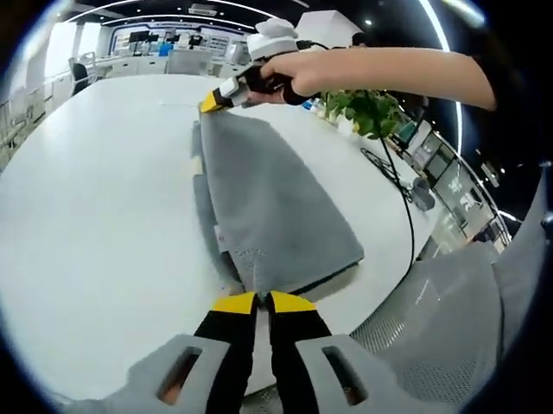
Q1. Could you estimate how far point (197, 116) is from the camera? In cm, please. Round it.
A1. 36 centimetres

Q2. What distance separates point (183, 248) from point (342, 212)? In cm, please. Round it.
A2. 25 centimetres

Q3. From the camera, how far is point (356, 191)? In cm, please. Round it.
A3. 37 centimetres

